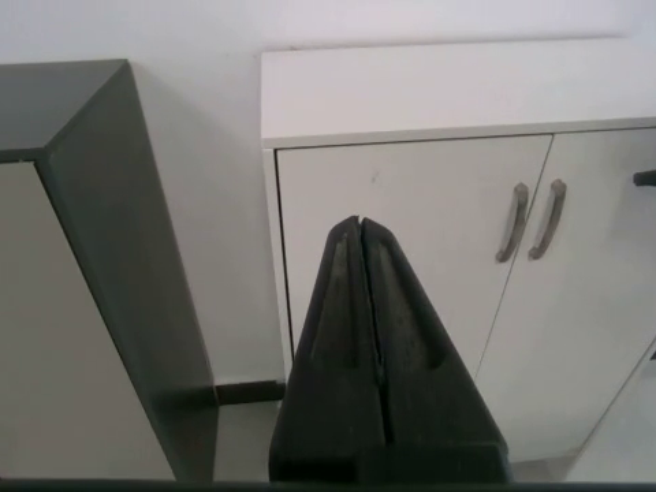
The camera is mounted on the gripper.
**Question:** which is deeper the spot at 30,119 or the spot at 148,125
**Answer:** The spot at 148,125

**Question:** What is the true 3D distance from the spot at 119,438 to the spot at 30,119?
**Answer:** 36.9 cm

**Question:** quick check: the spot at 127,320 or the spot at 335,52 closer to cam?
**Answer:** The spot at 127,320

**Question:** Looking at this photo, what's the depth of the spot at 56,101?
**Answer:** 38.1 cm

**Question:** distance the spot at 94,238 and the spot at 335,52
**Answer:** 32.2 cm

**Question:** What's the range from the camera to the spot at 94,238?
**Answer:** 37.8 cm

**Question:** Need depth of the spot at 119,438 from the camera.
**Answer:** 52.1 cm

